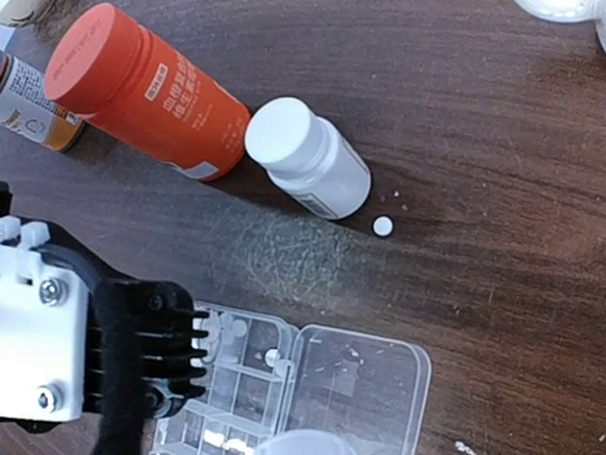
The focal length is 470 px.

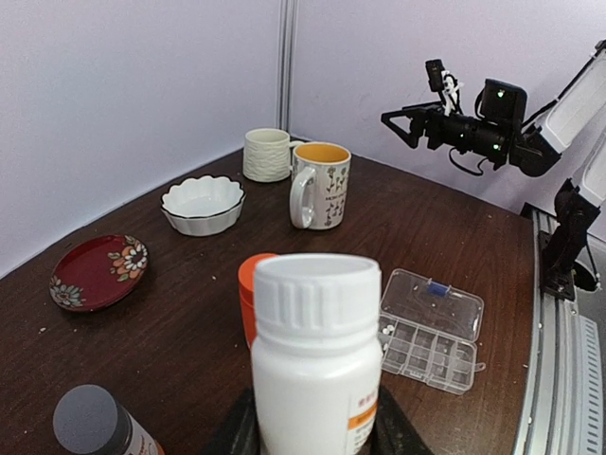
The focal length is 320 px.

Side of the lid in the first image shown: left.
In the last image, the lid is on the right.
